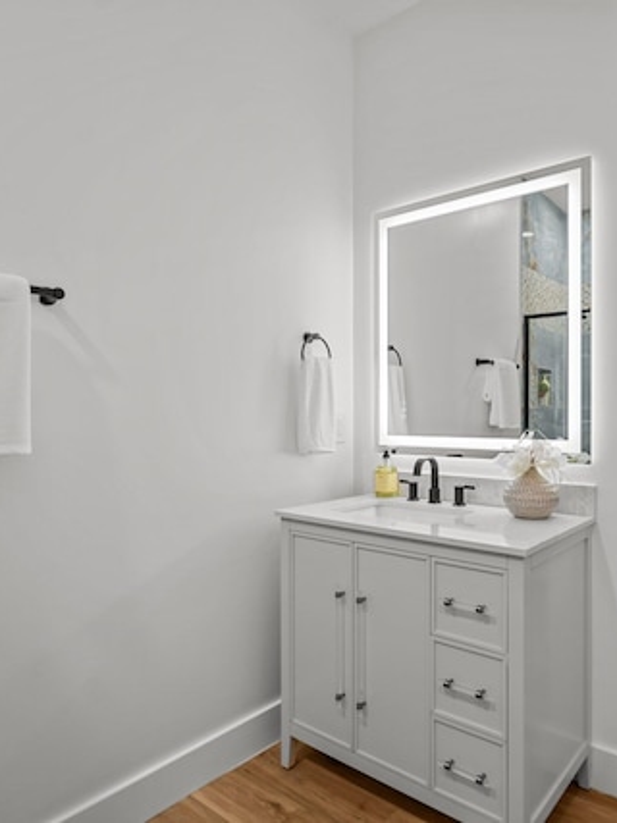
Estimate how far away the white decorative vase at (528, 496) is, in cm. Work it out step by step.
Edges: (513, 479), (550, 517)
Actual size ≈ 17.4 cm
Apparent size = √((550 - 513)² + (517 - 479)²) = 53 px
Focal length ≈ 580 px
Depth = focal length × actual size / apparent size = 580 × 17.4 / 53 = 190.4 cm
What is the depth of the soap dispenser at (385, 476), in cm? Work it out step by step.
Edges: (387, 450), (385, 497)
Actual size ≈ 19.2 cm
Apparent size = √((387 - 385)² + (497 - 450)²) = 47 px
Depth = focal length × actual size / apparent size = 580 × 19.2 / 47 = 236.9 cm
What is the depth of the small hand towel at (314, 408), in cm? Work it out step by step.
Edges: (316, 353), (315, 454)
Actual size ≈ 38.7 cm
Apparent size = √((316 - 315)² + (454 - 353)²) = 101 px
Depth = focal length × actual size / apparent size = 580 × 38.7 / 101 = 222.2 cm
